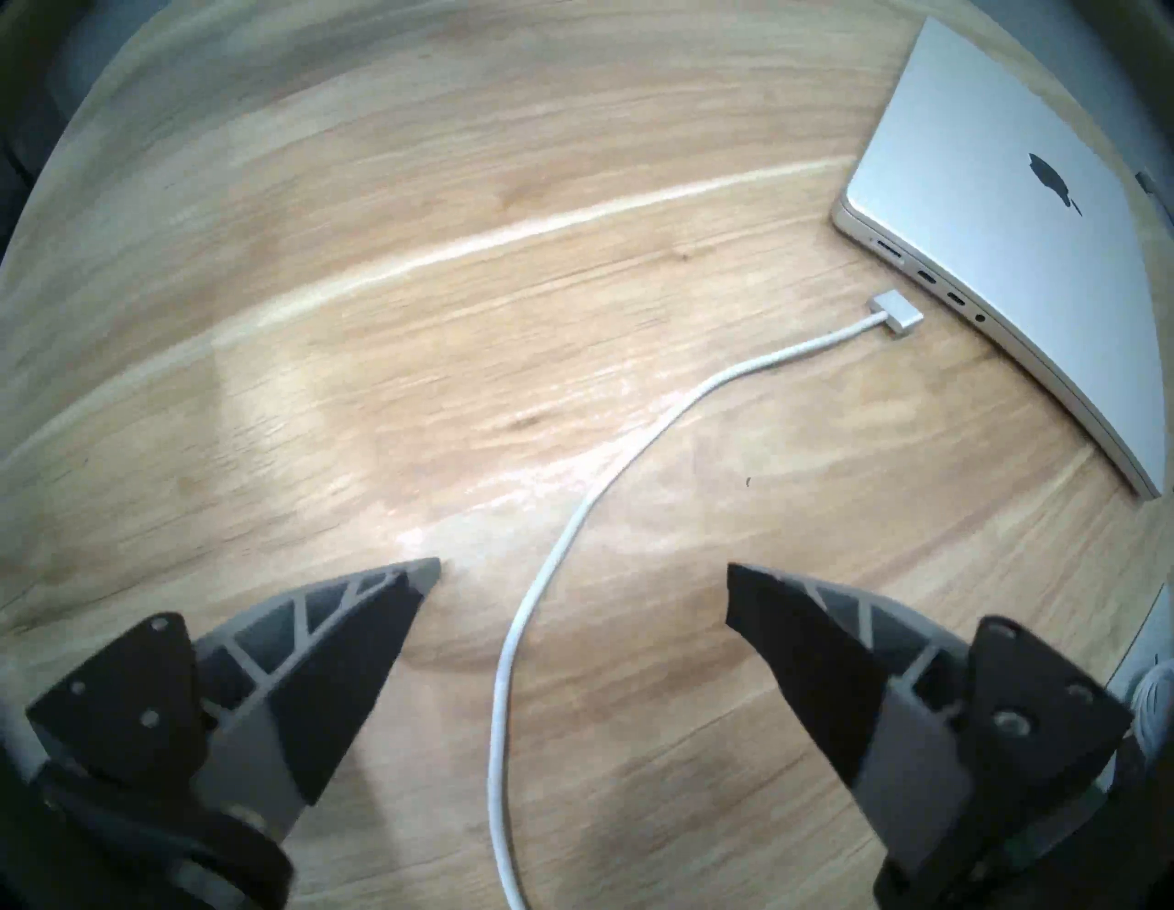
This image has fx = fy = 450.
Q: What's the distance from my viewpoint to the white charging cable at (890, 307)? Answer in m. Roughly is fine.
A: 0.16 m
